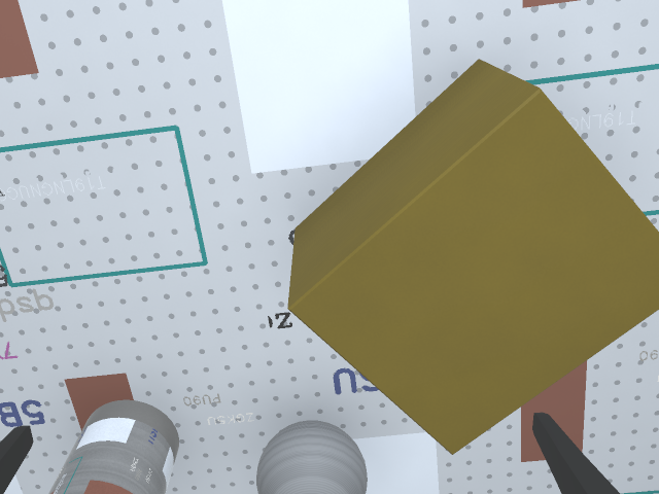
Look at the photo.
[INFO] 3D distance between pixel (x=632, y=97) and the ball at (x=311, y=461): 219mm.
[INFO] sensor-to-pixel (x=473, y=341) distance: 228mm.
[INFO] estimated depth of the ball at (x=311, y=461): 297mm.
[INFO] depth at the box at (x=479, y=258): 215mm.
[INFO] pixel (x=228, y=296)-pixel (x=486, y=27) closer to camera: Pixel (x=486, y=27).
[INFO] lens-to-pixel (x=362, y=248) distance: 213mm.
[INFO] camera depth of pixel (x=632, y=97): 275mm.
